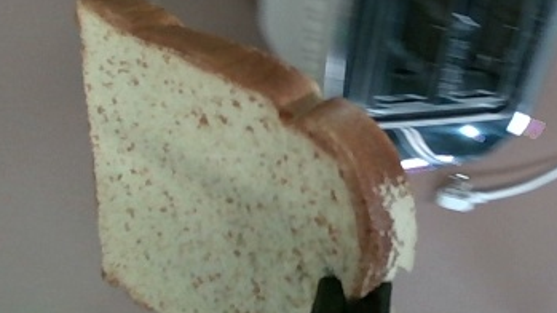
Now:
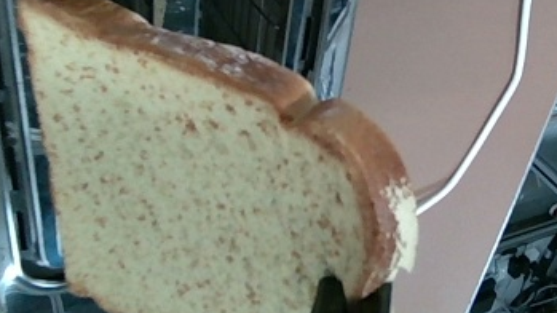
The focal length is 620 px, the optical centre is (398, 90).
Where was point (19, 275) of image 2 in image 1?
hidden
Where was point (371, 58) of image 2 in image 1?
hidden
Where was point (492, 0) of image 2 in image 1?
out of view
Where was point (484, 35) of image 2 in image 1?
out of view
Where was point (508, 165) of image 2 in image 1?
out of view
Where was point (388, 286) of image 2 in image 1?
on the gripper
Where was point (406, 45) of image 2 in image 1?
out of view
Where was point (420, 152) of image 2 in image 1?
out of view
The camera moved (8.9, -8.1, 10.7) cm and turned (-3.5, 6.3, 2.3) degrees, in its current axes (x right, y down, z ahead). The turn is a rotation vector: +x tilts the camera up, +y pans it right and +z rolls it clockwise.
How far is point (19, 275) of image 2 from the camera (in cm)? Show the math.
Match in image 1: hidden, so can't triangulate
Estimated depth ~ 25.1 cm
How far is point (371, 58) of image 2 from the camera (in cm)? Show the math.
Match in image 1: hidden, so can't triangulate
Estimated depth ~ 52.9 cm
